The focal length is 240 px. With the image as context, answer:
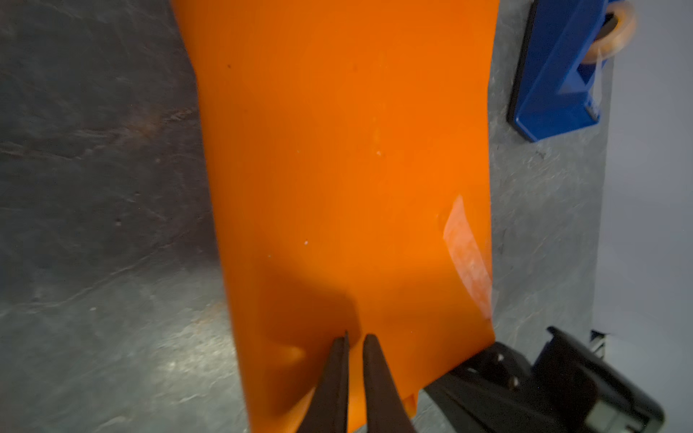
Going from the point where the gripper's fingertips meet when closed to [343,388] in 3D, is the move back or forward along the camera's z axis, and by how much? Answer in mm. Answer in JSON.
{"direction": "back", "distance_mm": 24}

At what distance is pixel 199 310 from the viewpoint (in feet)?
0.460

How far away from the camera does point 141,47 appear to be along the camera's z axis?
0.393 ft

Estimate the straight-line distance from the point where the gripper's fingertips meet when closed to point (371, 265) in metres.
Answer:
0.033

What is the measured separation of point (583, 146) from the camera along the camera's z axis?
1.333ft

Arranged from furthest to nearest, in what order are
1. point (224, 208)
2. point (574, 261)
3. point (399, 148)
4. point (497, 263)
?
point (574, 261) → point (497, 263) → point (399, 148) → point (224, 208)

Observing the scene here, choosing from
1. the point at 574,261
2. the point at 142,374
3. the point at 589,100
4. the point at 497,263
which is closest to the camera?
the point at 142,374

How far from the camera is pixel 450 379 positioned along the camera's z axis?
0.436 ft

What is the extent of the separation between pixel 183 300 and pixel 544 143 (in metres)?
0.431

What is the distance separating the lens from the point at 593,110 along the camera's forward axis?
0.788 feet

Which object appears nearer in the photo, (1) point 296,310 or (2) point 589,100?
(1) point 296,310

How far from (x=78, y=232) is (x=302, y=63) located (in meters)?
0.127

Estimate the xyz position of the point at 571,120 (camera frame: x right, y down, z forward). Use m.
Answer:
(0.231, -0.091, 0.255)

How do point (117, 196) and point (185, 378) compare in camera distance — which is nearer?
point (117, 196)

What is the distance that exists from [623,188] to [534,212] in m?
0.296

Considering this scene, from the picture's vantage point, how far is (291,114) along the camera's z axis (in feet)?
0.281

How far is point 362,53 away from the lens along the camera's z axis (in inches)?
3.78

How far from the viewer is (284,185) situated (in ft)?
0.283

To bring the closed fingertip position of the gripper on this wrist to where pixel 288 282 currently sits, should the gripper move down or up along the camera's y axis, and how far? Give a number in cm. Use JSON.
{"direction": "up", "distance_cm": 2.7}

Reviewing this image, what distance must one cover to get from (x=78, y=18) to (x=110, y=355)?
0.149 m

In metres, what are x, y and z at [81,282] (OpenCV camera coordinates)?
(-0.127, 0.031, 0.115)

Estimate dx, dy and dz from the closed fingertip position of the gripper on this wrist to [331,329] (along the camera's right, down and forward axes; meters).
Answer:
(-0.007, -0.007, 0.003)

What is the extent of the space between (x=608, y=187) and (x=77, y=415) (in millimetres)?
741

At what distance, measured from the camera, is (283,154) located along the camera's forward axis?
0.085 metres

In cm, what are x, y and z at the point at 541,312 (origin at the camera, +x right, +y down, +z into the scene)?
(29.0, 14.1, 37.0)

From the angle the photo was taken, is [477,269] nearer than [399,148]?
No

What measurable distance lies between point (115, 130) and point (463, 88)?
17.3 centimetres
